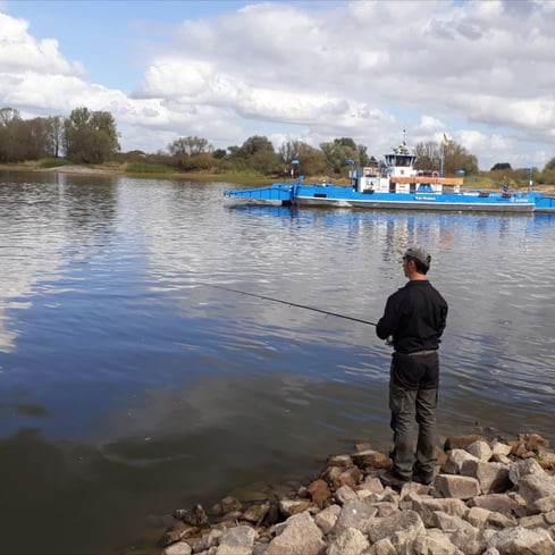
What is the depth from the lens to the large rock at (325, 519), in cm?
604.7
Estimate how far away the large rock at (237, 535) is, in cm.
575.0
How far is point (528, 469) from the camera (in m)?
6.63
